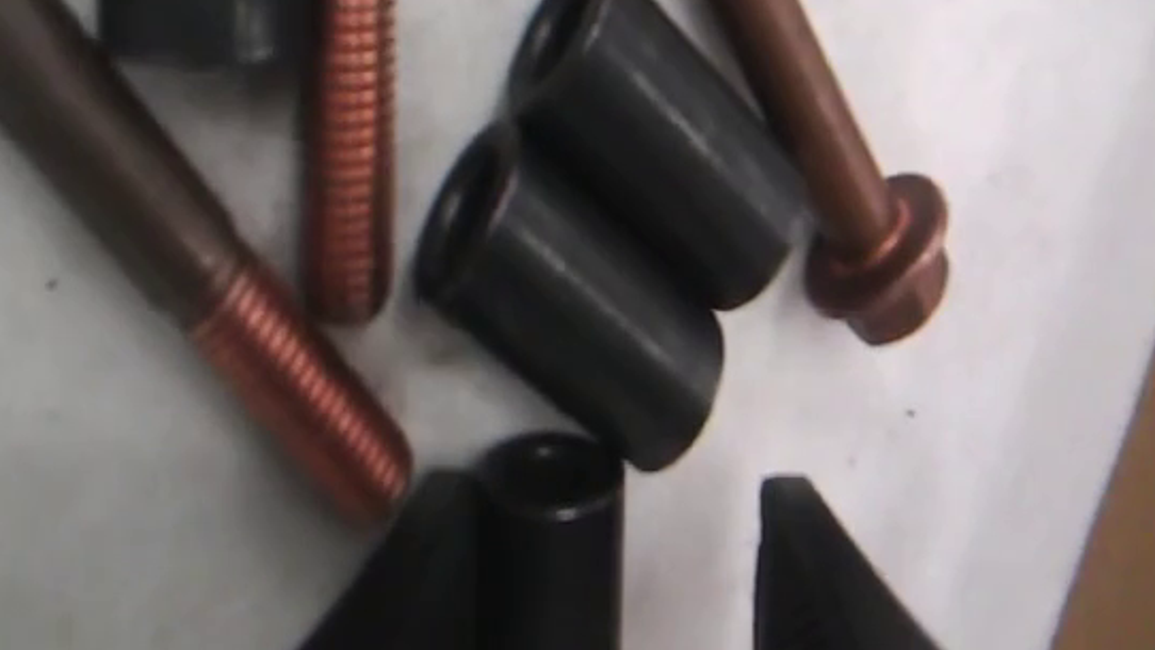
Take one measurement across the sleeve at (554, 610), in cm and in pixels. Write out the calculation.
Physical size ~ 1.5 cm
Edges: (475, 609), (618, 612)
Size in pixels = sqrt((618 - 475)**2 + (612 - 609)**2) = 143 px
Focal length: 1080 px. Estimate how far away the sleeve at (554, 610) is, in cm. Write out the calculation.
Distance from the camera = focal length * physical size / size in pixels = 1080 * 1.5 / 143 = 11.3 cm
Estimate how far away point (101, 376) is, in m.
0.105
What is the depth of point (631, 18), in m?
0.102
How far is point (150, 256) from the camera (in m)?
0.094
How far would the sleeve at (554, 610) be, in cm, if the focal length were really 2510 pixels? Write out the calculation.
Distance from the camera = focal length * physical size / size in pixels = 2510 * 1.5 / 143 = 26.3 cm
